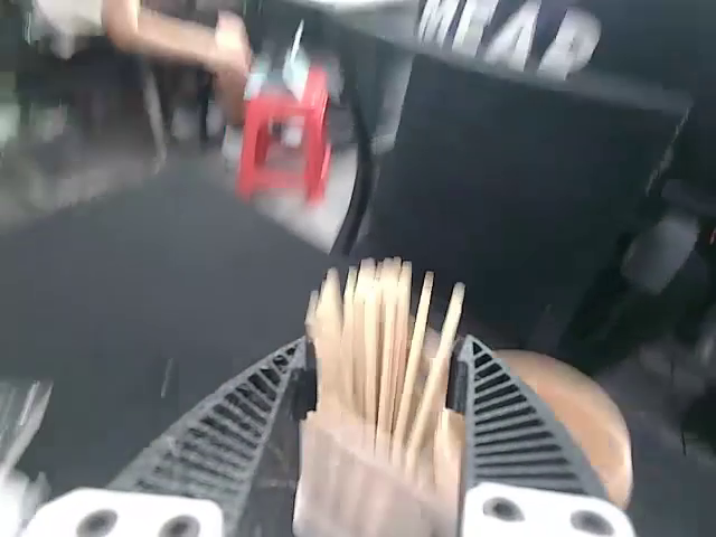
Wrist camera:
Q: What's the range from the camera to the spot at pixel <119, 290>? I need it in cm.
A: Roughly 48.7 cm from the viewpoint.
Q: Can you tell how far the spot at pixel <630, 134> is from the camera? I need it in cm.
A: I'd say 50.5 cm.
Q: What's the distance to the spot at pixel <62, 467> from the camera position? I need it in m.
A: I'd say 0.357 m.
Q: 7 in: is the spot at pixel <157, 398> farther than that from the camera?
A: yes
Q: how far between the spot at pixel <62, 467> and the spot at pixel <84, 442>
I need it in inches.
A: roughly 0.8 in
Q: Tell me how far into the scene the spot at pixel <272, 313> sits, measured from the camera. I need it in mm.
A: Close to 481 mm.
